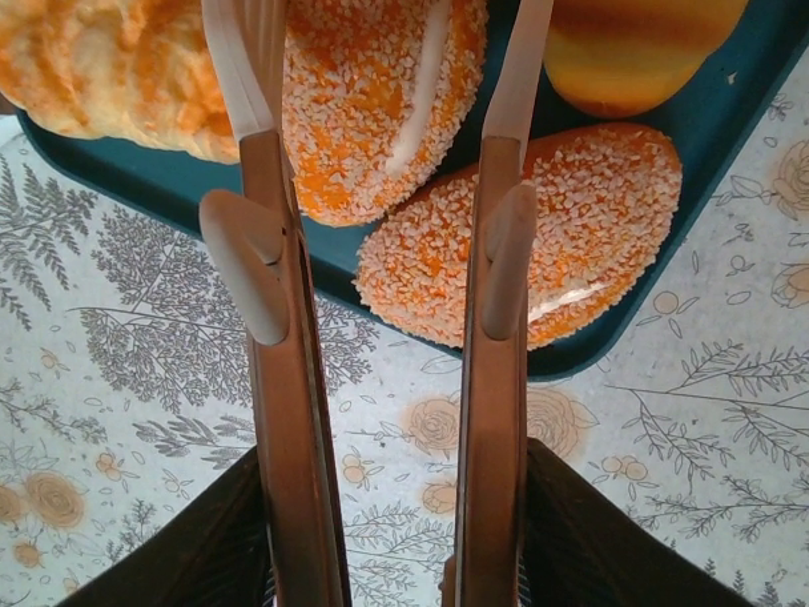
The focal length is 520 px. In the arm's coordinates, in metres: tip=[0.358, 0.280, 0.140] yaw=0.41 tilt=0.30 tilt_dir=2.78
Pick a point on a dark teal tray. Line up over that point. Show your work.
Dark teal tray: pixel (342, 250)
Where the gripper would land: (445, 330)
Offset right in the image ~ -0.047 m
Offset up in the image ~ 0.016 m
Image right, in the arm's axes = (cos(yaw), sin(yaw)) = (cos(0.41), sin(0.41)) = (0.917, 0.399)
Image up, in the arm's axes = (-sin(yaw), cos(yaw)) = (-0.399, 0.917)
Move = offset right * image right + offset up * image up = -0.047 * (0.917, 0.399) + 0.016 * (-0.399, 0.917) = (-0.049, -0.004) m
New position = tip + move = (0.358, 0.280) + (-0.049, -0.004) = (0.309, 0.276) m
Distance to move = sqrt((-0.049)**2 + (-0.004)**2) = 0.049 m
Lined up before the move (within 0.02 m)? 0.049 >= 0.02, so no
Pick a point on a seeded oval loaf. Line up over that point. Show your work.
Seeded oval loaf: pixel (369, 103)
Where the gripper would land: (445, 330)
Offset right in the image ~ -0.021 m
Offset up in the image ~ 0.069 m
Image right, in the arm's axes = (cos(yaw), sin(yaw)) = (cos(0.41), sin(0.41)) = (0.917, 0.399)
Image up, in the arm's axes = (-sin(yaw), cos(yaw)) = (-0.399, 0.917)
Move = offset right * image right + offset up * image up = -0.021 * (0.917, 0.399) + 0.069 * (-0.399, 0.917) = (-0.047, 0.055) m
New position = tip + move = (0.358, 0.280) + (-0.047, 0.055) = (0.311, 0.335) m
Distance to move = sqrt((-0.047)**2 + 0.055**2) = 0.072 m
Lined up before the move (within 0.02 m)? 0.072 >= 0.02, so no
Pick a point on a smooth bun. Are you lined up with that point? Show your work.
Smooth bun: pixel (649, 35)
Where the gripper would land: (445, 330)
Offset right in the image ~ 0.055 m
Offset up in the image ~ 0.085 m
Image right, in the arm's axes = (cos(yaw), sin(yaw)) = (cos(0.41), sin(0.41)) = (0.917, 0.399)
Image up, in the arm's axes = (-sin(yaw), cos(yaw)) = (-0.399, 0.917)
Move = offset right * image right + offset up * image up = 0.055 * (0.917, 0.399) + 0.085 * (-0.399, 0.917) = (0.017, 0.100) m
New position = tip + move = (0.358, 0.280) + (0.017, 0.100) = (0.375, 0.380) m
Distance to move = sqrt(0.017**2 + 0.100**2) = 0.101 m
Lined up (within 0.02 m)? 0.101 >= 0.02, so no
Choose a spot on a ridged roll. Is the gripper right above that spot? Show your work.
Ridged roll: pixel (91, 48)
Where the gripper would land: (445, 330)
Offset right in the image ~ -0.113 m
Offset up in the image ~ 0.091 m
Image right, in the arm's axes = (cos(yaw), sin(yaw)) = (cos(0.41), sin(0.41)) = (0.917, 0.399)
Image up, in the arm's axes = (-sin(yaw), cos(yaw)) = (-0.399, 0.917)
Move = offset right * image right + offset up * image up = -0.113 * (0.917, 0.399) + 0.091 * (-0.399, 0.917) = (-0.140, 0.038) m
New position = tip + move = (0.358, 0.280) + (-0.140, 0.038) = (0.218, 0.318) m
Distance to move = sqrt((-0.140)**2 + 0.038**2) = 0.145 m
Lined up (within 0.02 m)? 0.145 >= 0.02, so no
